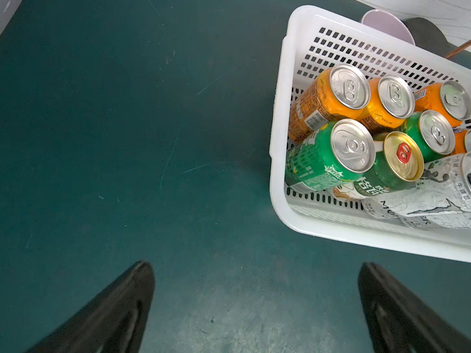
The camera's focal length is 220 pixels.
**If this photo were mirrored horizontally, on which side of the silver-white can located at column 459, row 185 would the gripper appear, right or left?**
right

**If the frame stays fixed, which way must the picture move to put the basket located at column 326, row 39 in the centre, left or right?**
left

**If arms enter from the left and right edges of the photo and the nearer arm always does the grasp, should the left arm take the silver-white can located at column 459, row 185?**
no

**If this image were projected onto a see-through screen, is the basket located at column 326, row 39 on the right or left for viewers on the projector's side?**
right

